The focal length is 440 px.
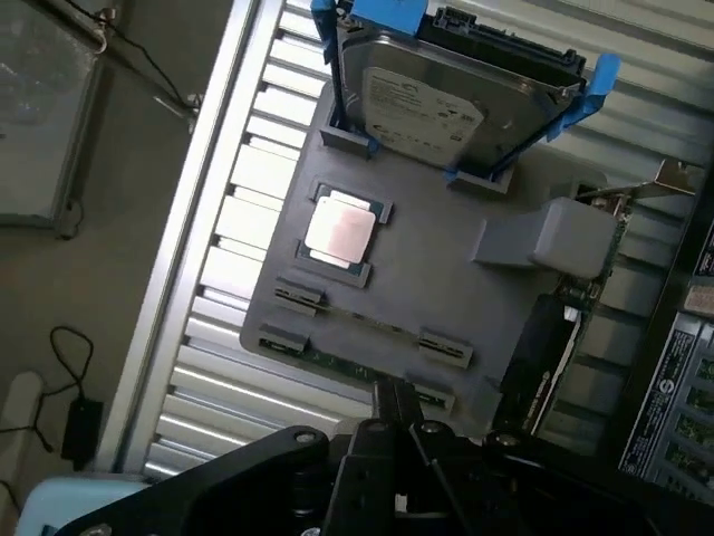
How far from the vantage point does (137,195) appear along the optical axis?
1140 millimetres

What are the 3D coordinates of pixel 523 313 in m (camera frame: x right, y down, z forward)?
(0.122, 0.029, 0.318)

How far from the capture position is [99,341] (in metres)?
1.16

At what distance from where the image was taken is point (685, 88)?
31.3cm

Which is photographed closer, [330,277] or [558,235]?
[558,235]

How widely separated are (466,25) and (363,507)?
0.553 feet

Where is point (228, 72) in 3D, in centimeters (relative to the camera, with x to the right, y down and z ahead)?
(-9.5, -14.9, 32.2)

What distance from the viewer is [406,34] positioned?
0.16 m

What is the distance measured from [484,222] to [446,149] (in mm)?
75

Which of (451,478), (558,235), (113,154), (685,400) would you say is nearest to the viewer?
(451,478)

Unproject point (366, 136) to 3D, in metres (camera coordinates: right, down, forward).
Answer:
(0.007, -0.093, 0.298)

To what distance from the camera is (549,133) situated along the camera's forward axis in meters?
0.20

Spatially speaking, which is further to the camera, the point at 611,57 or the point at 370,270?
the point at 370,270

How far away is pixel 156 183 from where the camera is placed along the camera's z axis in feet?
3.73

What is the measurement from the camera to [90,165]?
3.742 ft

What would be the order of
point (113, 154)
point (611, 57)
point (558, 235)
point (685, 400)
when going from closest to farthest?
point (611, 57) < point (558, 235) < point (685, 400) < point (113, 154)

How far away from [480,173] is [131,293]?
1104mm

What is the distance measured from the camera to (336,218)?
0.999 feet

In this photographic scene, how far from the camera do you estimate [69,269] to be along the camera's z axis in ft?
3.79

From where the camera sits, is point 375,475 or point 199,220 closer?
point 375,475

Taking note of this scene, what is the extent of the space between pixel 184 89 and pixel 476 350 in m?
1.09

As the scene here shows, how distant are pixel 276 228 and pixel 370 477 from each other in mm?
254

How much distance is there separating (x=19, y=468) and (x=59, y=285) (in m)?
0.51
